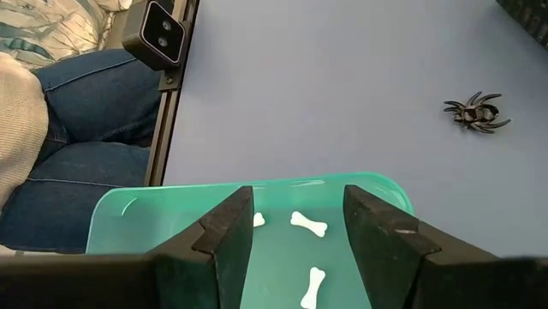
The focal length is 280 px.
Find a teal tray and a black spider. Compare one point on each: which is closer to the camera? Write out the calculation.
Teal tray: at (171, 214), depth ≈ 22.6 cm
Black spider: at (477, 112), depth ≈ 17.2 cm
Compare the depths: 17.2 < 22.6
Answer: black spider
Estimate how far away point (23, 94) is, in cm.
39.7
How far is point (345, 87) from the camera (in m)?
0.21
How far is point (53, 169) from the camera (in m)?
0.40
